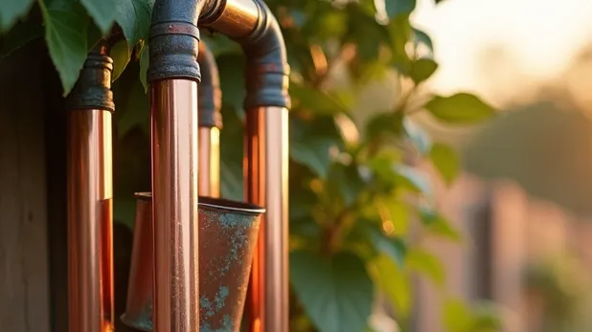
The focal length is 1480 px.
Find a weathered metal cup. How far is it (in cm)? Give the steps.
Position in the image: (214, 266)
Endpoints: (126, 324), (265, 210)
Size in pixels = √((265 - 126)² + (324 - 210)²) = 180 px
Physical size ≈ 10.2 cm
Depth = focal length × physical size / size in pixels = 1480 × 10.2 / 180 = 83.9 cm
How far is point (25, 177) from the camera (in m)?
0.854
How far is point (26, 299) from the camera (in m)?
0.858
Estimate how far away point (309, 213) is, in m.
1.079
